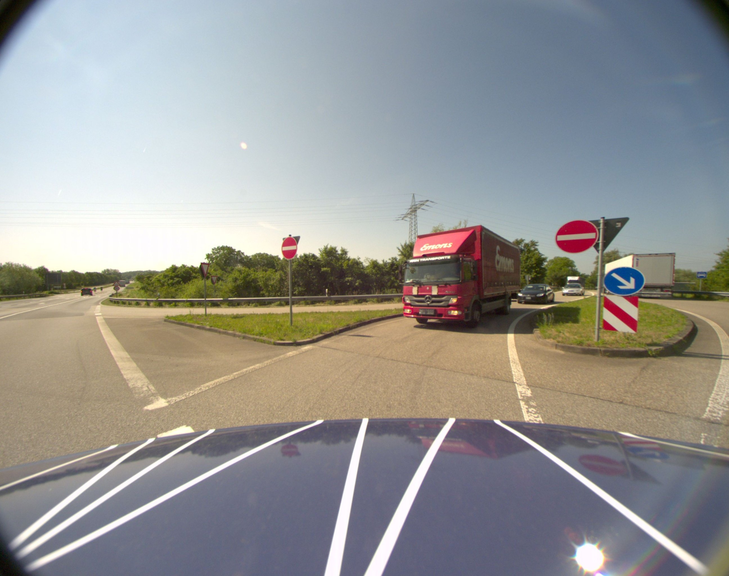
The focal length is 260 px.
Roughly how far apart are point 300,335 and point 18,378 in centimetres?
546

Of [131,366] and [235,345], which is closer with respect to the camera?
[131,366]

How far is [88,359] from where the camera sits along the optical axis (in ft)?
20.4

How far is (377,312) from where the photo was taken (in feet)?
46.3

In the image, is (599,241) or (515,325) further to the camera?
(515,325)

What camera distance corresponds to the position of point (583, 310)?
13.6 m

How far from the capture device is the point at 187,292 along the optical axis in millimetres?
38253

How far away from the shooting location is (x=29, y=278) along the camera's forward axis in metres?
55.2

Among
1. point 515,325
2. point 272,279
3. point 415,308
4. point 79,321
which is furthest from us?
point 272,279

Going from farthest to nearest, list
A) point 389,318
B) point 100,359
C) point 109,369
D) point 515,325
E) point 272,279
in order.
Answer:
point 272,279 > point 389,318 > point 515,325 > point 100,359 > point 109,369

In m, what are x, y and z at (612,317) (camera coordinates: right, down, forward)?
(5.16, 0.56, 5.35)

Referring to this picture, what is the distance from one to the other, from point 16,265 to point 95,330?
74.8 m

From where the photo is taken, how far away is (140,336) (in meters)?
8.99

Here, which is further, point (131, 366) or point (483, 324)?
point (483, 324)

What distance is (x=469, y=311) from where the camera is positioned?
28.4 feet

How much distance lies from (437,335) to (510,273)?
20.9 ft

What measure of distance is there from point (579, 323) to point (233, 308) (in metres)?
21.2

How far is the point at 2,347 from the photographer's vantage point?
7.60 meters

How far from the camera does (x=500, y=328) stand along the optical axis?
9.62 meters

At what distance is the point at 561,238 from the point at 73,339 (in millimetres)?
15003

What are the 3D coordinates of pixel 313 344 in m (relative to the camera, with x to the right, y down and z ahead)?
(-1.42, 1.44, 6.94)

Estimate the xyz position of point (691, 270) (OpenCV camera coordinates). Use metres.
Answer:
(26.16, -1.63, 20.60)

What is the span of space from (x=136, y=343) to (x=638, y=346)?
43.1ft
